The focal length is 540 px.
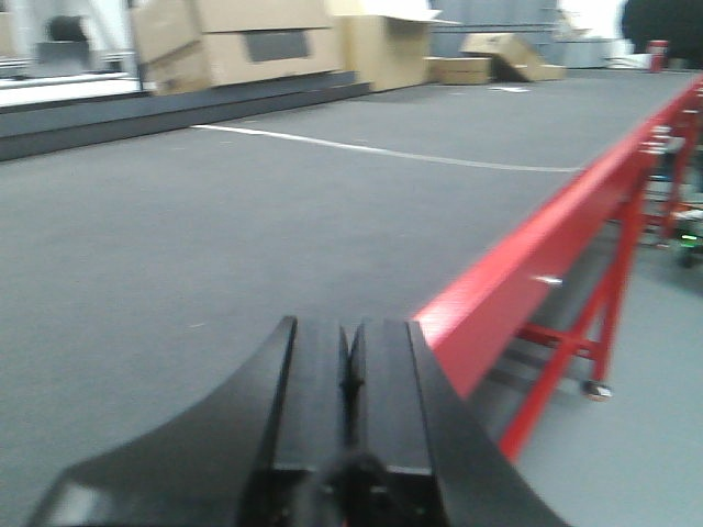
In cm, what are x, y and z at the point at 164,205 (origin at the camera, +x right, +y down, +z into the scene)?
(-22.9, -4.5, 71.6)

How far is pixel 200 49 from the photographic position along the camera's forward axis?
1.492m

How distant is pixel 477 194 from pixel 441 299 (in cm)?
31.0

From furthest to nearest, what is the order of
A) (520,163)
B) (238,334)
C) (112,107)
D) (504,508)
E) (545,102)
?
(545,102)
(112,107)
(520,163)
(238,334)
(504,508)

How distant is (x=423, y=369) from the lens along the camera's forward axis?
101mm

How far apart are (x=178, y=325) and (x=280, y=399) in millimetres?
342

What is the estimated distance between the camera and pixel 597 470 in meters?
1.565

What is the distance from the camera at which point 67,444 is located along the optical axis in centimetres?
30.2

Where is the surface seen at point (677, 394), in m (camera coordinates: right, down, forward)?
(1.141, 0.522, 1.847)

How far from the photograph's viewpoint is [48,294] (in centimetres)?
47.7

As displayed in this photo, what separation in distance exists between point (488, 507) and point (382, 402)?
0.091 feet

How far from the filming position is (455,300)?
1.457 feet

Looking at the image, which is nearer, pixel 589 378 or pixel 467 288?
pixel 467 288

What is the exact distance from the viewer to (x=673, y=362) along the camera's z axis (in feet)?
6.613

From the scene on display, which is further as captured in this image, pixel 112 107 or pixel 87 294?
pixel 112 107

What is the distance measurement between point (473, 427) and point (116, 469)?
0.169 ft

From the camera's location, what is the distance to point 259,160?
3.029ft

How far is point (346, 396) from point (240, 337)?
293 mm

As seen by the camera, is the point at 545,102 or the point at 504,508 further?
the point at 545,102

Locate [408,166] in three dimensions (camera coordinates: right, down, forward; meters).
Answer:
(0.110, -0.117, 0.864)

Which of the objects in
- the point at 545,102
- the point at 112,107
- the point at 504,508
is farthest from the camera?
the point at 545,102

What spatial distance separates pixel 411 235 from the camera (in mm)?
590

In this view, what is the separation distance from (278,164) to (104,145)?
474 mm
